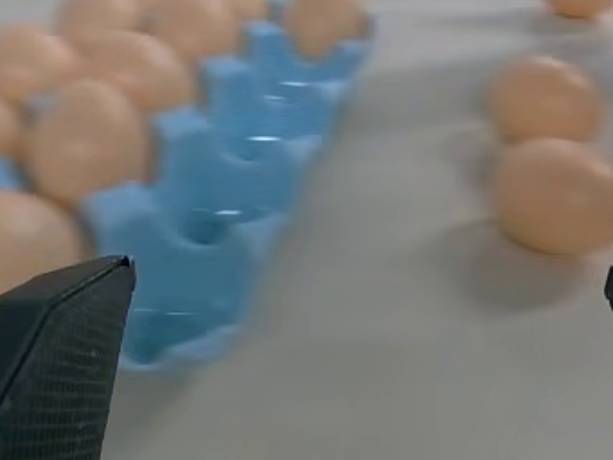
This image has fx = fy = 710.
How much distance separates the camera from the point at (189, 11)? Report lengths in centimeters. -> 28.0
What's the as-the-crow-flies distance from the point at (175, 139) to the point at (238, 142)? Report lengths in centimeters. -> 3.4
Which sits closer to the camera, the point at (38, 189) or the point at (434, 148), in this frame? -> point at (38, 189)
Work out how far the point at (160, 168) is from the camera's viewpoint. Report lengths in centimeters. -> 21.7
When you look at this photo, can you tell me which of the two, the point at (524, 11) or the point at (175, 139), is positioned farther away from the camera that took it? -> point at (524, 11)
Estimate the camera's range to the point at (238, 142). Report lengths in centimeters. -> 25.0
